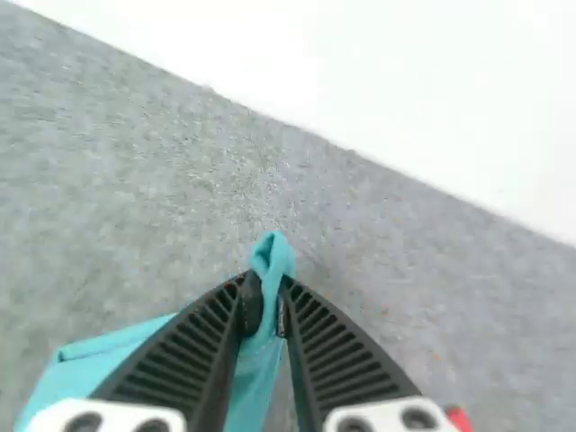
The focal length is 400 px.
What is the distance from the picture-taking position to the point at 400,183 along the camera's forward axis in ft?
1.31

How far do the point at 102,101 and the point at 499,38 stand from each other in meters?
0.29

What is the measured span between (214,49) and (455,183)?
0.869 ft

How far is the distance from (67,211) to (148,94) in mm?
121

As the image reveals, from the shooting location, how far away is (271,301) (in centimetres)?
12.9

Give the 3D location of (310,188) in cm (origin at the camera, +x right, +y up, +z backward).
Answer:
(1.2, 2.4, -35.0)

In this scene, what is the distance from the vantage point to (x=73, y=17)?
326mm

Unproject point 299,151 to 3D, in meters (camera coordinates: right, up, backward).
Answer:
(0.003, 0.059, -0.366)

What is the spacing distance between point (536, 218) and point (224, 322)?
17.12 inches

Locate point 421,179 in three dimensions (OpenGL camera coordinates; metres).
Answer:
(0.128, 0.038, -0.416)

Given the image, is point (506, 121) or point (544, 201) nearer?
point (506, 121)

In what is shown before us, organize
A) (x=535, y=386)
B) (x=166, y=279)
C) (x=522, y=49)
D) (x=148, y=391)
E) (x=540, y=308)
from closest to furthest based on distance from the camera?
(x=148, y=391)
(x=166, y=279)
(x=522, y=49)
(x=535, y=386)
(x=540, y=308)

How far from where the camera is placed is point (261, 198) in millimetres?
324

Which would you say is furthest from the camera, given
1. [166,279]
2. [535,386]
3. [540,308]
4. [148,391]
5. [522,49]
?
[540,308]

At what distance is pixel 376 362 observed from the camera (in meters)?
0.09

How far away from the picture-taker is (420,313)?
0.33 m

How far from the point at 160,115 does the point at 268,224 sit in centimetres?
12.3

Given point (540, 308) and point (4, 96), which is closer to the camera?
point (4, 96)

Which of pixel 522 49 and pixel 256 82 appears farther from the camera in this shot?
pixel 256 82

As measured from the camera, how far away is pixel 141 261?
0.862 feet

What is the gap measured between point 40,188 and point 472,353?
1.123ft

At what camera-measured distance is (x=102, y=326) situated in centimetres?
23.6

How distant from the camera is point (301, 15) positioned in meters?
0.30
